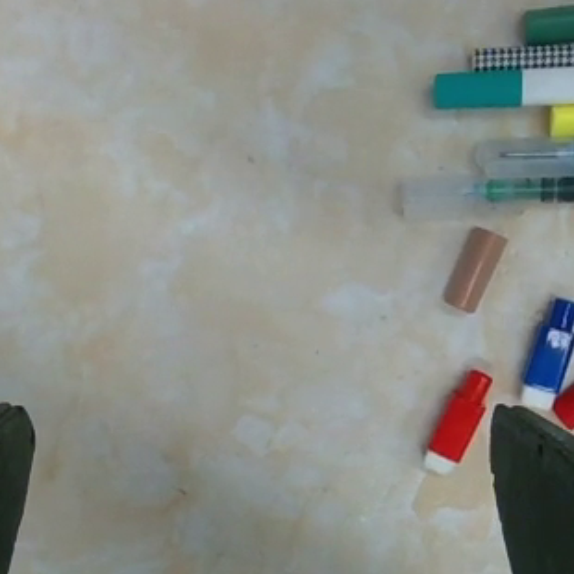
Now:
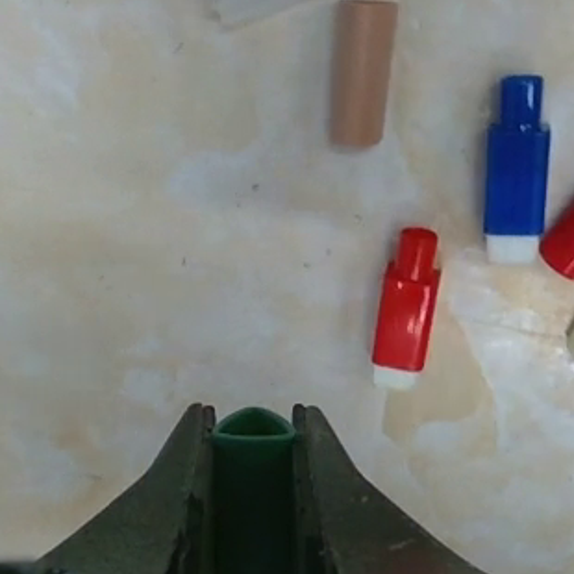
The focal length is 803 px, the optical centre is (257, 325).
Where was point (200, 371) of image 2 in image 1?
[298, 430]
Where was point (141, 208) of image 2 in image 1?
[302, 309]
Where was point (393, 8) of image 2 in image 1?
[504, 241]
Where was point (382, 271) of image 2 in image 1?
[447, 393]
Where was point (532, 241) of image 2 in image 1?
[551, 397]
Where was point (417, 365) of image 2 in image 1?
[457, 460]
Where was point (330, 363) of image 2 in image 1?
[391, 448]
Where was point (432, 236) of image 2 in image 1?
[488, 379]
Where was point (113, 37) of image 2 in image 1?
[328, 202]
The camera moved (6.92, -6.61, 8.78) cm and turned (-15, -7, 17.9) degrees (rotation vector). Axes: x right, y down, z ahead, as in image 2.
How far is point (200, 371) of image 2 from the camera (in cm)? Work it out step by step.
Same point in image 1: (298, 430)
Lens distortion: small
Without the rotation = (298, 430) rotated by (15, 7, -17.9) degrees = (395, 188)
Shift in x = 395 - 200 = 195 px
Pixels from centre = 395 - 257 = 138 px
Depth = (focal length * move right - pixels from centre * move ahead) / shift = (803 * 6.92 - 138 * 8.78) / 195 = (5556.76 - 1211.64) / 195 = 4345.12 / 195 = 22.3 cm
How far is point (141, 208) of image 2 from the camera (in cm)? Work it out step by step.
Same point in image 1: (302, 309)
Lens distortion: small
Without the rotation = (302, 309) rotated by (15, 7, -17.9) degrees = (363, 64)
Shift in x = 363 - 141 = 222 px
Pixels from centre = 363 - 257 = 106 px
Depth = (focal length * move right - pixels from centre * move ahead) / shift = (803 * 6.92 - 106 * 8.78) / 222 = (5556.76 - 930.68) / 222 = 4626.08 / 222 = 20.8 cm
